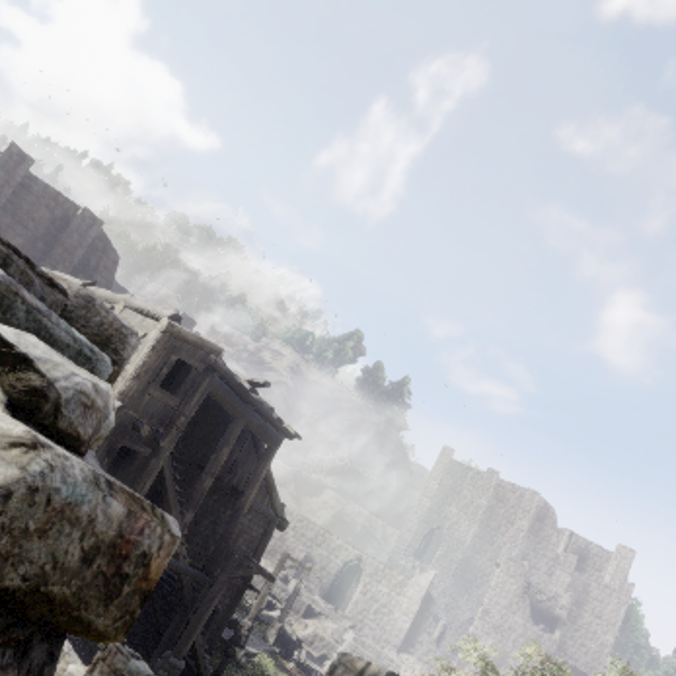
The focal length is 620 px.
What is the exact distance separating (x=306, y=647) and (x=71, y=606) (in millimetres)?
41398

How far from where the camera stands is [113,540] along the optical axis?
6.26ft

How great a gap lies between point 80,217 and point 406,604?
33789 mm

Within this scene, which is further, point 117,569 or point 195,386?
point 195,386

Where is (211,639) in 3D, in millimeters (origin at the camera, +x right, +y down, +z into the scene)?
(-5121, 11912, 24493)

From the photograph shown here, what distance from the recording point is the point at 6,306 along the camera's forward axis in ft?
7.54

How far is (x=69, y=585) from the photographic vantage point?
5.92ft

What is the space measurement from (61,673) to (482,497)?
5846cm

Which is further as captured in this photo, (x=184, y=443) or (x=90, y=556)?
(x=184, y=443)

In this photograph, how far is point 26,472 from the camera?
1611 mm

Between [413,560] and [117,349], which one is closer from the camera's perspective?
[117,349]

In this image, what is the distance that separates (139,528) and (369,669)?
8.37m

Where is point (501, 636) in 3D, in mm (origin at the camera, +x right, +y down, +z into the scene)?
(12810, 24037, 52628)

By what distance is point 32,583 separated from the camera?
1.70m

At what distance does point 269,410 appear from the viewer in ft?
63.3

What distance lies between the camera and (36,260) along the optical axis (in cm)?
2832

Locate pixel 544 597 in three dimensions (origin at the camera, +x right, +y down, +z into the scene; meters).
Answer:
(17.17, 22.07, 55.91)

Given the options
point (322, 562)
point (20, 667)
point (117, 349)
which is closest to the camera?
point (20, 667)

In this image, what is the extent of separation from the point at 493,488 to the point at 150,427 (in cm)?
5557

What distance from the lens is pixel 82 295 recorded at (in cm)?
394

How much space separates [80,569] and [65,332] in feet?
3.53

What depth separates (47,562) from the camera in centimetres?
173

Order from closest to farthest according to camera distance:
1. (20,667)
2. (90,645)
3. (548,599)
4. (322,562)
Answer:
(20,667) → (90,645) → (322,562) → (548,599)
